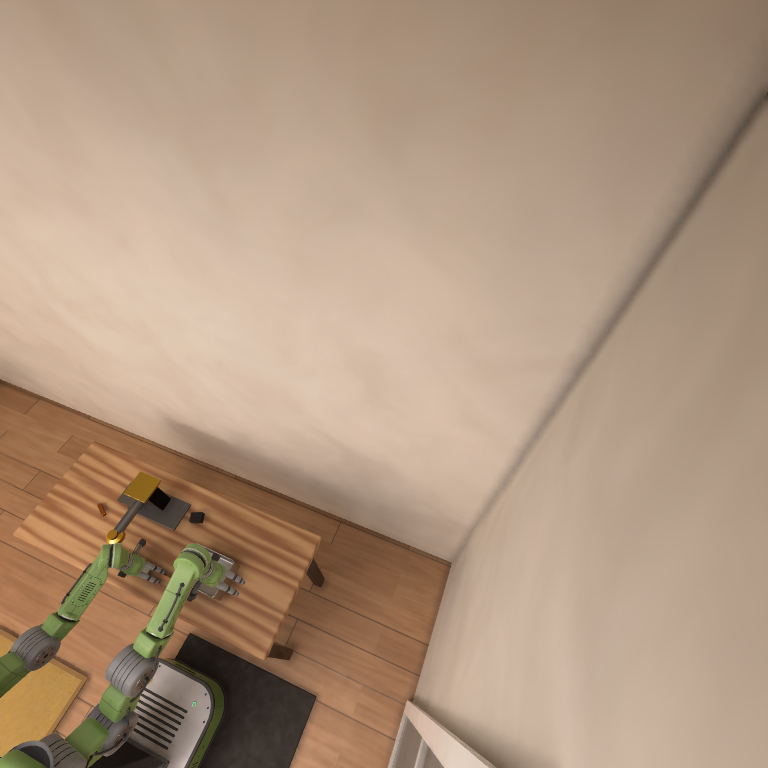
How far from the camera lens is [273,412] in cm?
171.4

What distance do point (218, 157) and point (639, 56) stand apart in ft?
2.32

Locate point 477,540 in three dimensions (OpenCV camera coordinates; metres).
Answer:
(0.370, 0.619, 1.671)

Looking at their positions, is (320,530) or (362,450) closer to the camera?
(362,450)

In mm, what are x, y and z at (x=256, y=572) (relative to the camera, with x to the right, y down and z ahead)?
(-508, 751, 1682)

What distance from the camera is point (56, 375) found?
8.186 ft

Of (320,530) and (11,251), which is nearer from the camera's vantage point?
(11,251)

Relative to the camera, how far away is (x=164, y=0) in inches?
25.07

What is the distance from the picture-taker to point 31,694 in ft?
6.82

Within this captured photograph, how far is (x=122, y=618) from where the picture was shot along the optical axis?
7.490 feet

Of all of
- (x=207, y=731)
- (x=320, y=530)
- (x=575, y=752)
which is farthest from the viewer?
(x=320, y=530)

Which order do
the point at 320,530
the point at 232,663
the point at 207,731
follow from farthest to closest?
the point at 320,530
the point at 232,663
the point at 207,731

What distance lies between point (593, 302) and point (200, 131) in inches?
31.34

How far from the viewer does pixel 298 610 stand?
2.32 metres

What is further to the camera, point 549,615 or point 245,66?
point 245,66

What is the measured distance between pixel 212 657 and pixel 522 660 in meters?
2.10

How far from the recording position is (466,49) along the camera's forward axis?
1.791ft

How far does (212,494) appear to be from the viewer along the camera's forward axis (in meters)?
1.86

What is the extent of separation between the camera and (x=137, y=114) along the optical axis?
81.8cm

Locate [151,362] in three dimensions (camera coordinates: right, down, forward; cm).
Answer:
(-98.1, -9.1, 178.3)

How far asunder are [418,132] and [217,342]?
1.02 m

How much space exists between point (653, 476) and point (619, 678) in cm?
19.4

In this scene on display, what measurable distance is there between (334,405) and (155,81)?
0.97 meters
